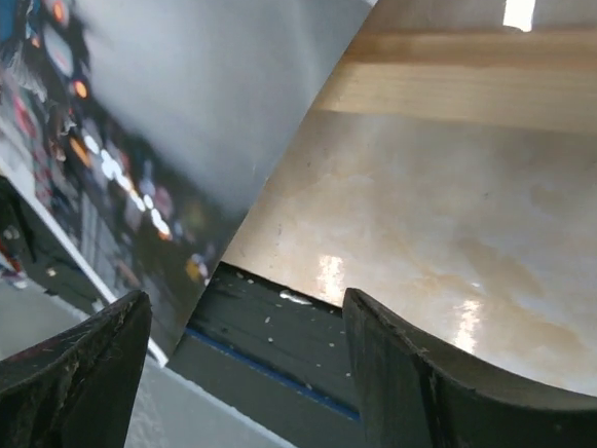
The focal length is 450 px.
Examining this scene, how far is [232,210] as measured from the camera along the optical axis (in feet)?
0.594

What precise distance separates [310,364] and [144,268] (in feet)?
0.365

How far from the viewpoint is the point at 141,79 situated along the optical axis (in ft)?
0.596

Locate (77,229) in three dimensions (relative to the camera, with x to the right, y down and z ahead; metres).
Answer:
(-0.158, 0.004, 0.303)

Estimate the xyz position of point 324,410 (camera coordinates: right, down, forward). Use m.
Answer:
(0.013, 0.101, 0.240)

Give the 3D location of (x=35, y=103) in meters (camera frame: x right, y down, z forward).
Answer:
(-0.160, -0.073, 0.256)

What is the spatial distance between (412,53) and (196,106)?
8.2 centimetres

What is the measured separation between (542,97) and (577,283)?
6.0 cm

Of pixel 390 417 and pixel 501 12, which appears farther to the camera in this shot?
pixel 501 12

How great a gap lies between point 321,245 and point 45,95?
7.01 inches

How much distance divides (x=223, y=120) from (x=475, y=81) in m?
0.086

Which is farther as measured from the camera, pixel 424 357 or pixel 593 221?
pixel 593 221

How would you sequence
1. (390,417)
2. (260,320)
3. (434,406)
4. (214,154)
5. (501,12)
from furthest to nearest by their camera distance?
(260,320)
(214,154)
(501,12)
(390,417)
(434,406)

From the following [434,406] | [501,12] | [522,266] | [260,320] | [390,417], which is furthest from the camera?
[260,320]

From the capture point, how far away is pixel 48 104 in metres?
0.242

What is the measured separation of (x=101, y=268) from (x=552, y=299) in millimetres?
269

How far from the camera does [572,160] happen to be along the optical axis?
130mm

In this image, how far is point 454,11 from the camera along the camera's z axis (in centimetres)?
12.8

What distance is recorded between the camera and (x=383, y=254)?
7.06 inches

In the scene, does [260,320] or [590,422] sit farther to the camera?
[260,320]

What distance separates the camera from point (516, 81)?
0.399 feet

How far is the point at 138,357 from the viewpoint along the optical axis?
0.125m

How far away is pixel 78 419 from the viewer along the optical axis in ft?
0.268
